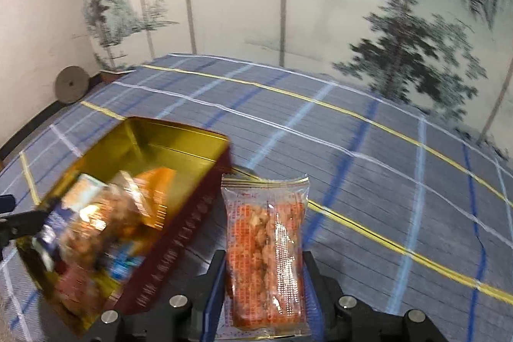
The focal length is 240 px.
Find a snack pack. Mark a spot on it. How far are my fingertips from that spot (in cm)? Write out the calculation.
Where the fingertips would meet: pixel (264, 258), depth ≈ 12.9 cm
Snack pack: pixel (263, 305), depth ≈ 9.7 cm
Ahead = object depth - fingertip depth = 9.7 - 12.9 = -3.2 cm
Right of the fingertips ≈ -0.1 cm
Down from the fingertips ≈ 1.3 cm
Straight-line distance = sqrt(ahead^2 + right^2 + down^2) = sqrt((-3.2)^2 + (-0.1)^2 + 1.3^2) = 3.5 cm
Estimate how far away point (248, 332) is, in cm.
9.4
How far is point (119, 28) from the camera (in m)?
1.183
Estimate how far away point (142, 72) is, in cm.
54.2
